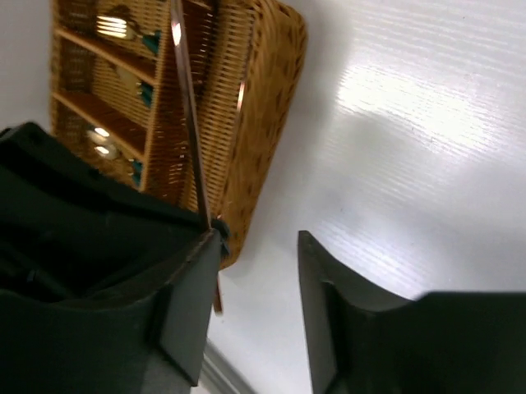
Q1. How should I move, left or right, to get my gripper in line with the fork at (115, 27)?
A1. left

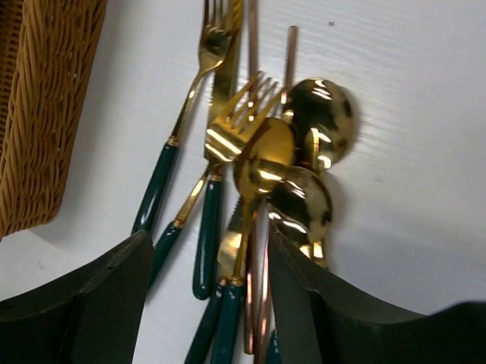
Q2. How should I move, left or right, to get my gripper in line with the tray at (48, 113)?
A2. left

